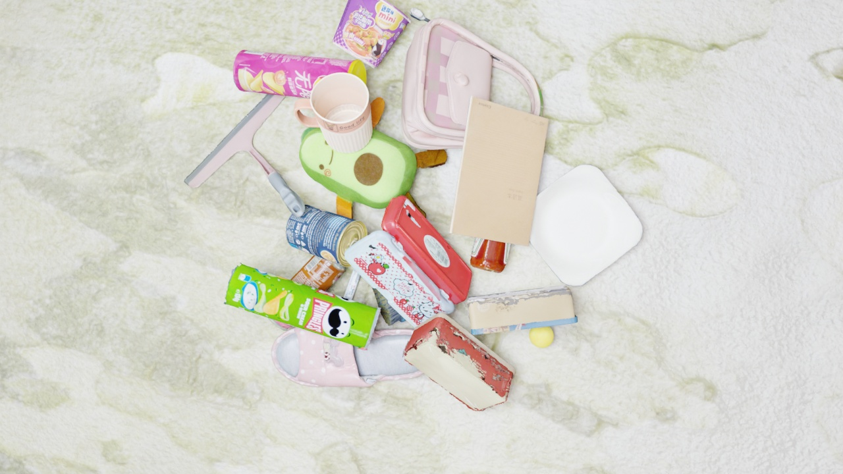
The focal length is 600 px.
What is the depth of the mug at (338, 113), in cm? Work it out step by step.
Edge pixels: (337, 72), (337, 152)
Actual size across the line of sight ≈ 12.0 cm
Apparent size = 152 − 72 = 80 px
Distance from the camera = focal length × actual size ÷ apparent size = 600 × 12.0 ÷ 80 = 90.0 cm
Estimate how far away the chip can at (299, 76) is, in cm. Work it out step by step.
Edge pixels: (233, 69), (365, 81)
Actual size across the line of sight ≈ 21.9 cm
Apparent size = √((365 − 233)² + (81 − 69)²) = 133 px
Distance from the camera = focal length × actual size ÷ apparent size = 600 × 21.9 ÷ 133 = 98.8 cm
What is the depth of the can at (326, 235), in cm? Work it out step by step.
Edge pixels: (291, 214), (357, 241)
Actual size across the line of sight ≈ 11.3 cm
Apparent size = √((357 − 291)² + (241 − 214)²) = 71 px
Distance from the camera = focal length × actual size ÷ apparent size = 600 × 11.3 ÷ 71 = 95.5 cm
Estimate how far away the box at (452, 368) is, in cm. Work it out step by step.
Edge pixels: (414, 329), (507, 399)
Actual size across the line of sight ≈ 18.2 cm
Apparent size = √((507 − 414)² + (399 − 329)²) = 116 px
Distance from the camera = focal length × actual size ÷ apparent size = 600 × 18.2 ÷ 116 = 94.1 cm
